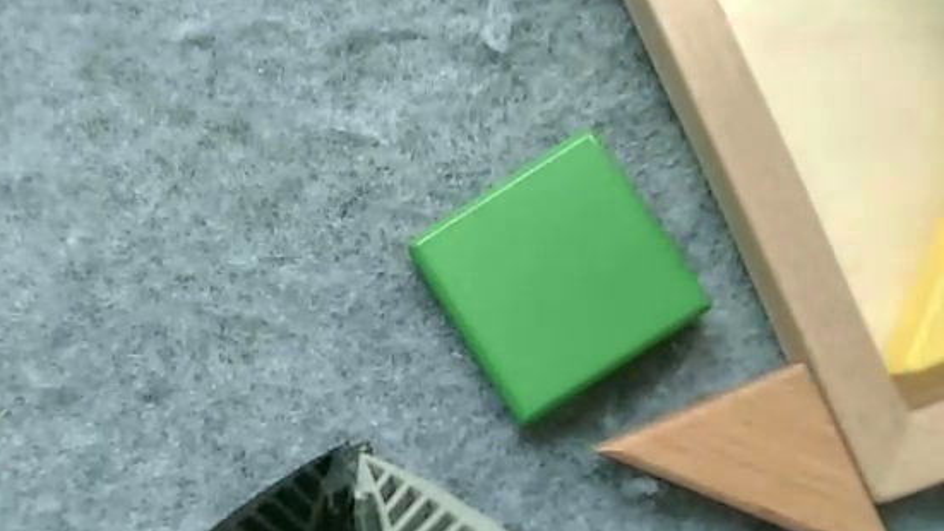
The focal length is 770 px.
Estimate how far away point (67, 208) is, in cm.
14.0
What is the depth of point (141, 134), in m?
0.139
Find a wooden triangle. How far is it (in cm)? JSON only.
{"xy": [758, 458], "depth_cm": 11.7}
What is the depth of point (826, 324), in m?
0.119
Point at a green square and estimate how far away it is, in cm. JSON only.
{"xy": [559, 280], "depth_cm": 12.2}
